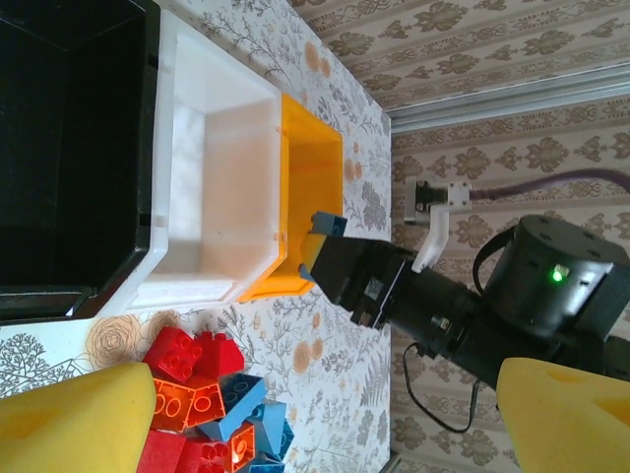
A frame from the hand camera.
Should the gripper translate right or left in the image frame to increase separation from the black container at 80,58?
right
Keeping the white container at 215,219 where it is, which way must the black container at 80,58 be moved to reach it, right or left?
right
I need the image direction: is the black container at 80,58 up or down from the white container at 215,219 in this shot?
up
